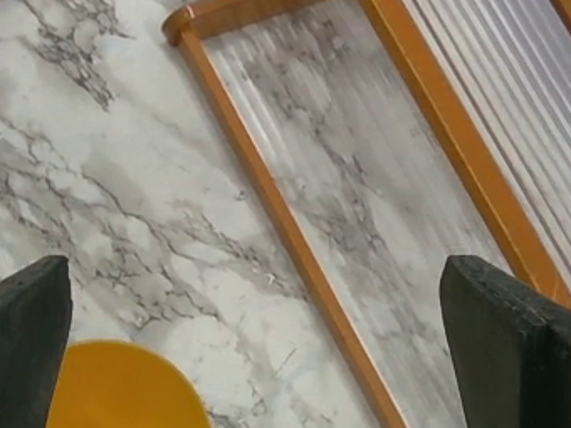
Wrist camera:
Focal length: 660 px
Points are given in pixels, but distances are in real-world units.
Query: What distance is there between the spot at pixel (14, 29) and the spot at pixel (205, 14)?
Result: 4.8 inches
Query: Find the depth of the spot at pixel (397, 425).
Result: 16.3 inches
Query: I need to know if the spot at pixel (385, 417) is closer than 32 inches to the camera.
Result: yep
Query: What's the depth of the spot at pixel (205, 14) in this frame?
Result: 16.8 inches
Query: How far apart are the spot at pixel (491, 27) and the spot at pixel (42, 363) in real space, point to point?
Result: 20.6 inches
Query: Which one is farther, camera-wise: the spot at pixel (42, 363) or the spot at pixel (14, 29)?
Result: the spot at pixel (14, 29)
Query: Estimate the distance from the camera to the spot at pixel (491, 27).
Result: 22.2 inches
